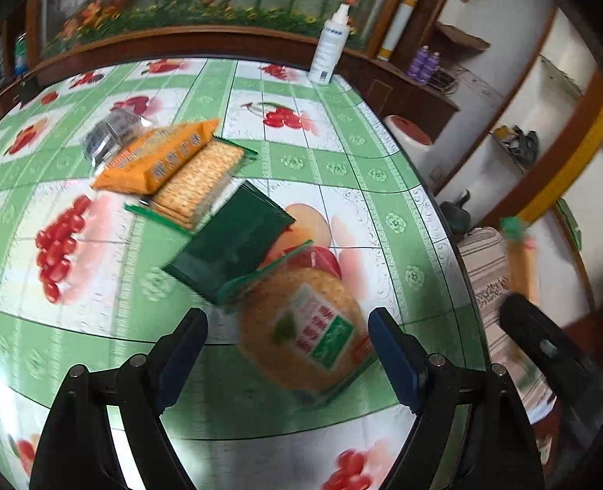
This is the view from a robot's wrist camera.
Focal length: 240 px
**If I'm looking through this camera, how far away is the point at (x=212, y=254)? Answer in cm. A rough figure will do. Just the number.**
14

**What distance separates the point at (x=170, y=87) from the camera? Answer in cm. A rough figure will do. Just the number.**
26

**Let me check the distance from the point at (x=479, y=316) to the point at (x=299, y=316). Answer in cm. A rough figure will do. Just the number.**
17

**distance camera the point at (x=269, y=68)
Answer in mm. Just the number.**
365

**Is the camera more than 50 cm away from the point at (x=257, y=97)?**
no

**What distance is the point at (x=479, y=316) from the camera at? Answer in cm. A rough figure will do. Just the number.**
17

